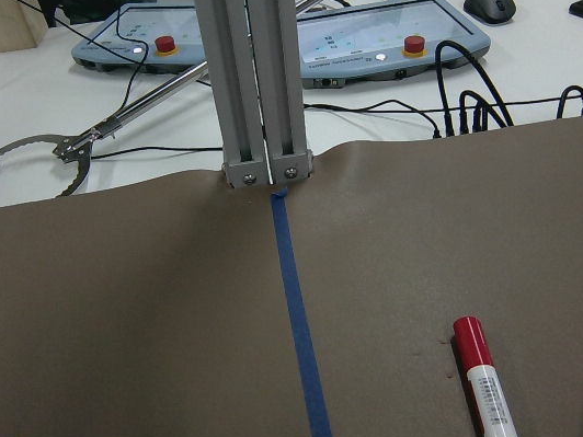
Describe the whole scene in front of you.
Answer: A brown surface fills the foreground, with a blue stripe running along it and a white marker with a red cap lying to the right. Two upright metal profiles stand at its far edge. Behind them, a white surface holds two light blue panels with red buttons, black cables, a computer mouse and a metal rod ending in a curved claw-like piece.
What depth would a depth sensor at the camera report for the aluminium post located at (x=275, y=64)? Report lengths in cm. Tell me briefly.
Answer: I'd say 34.1 centimeters.
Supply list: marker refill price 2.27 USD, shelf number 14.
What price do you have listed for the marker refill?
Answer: The marker refill is listed at 2.27 USD.
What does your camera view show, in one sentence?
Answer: It shows a brown work surface with a blue stripe and a red-capped marker, with metal posts, cables and two control panels behind it.
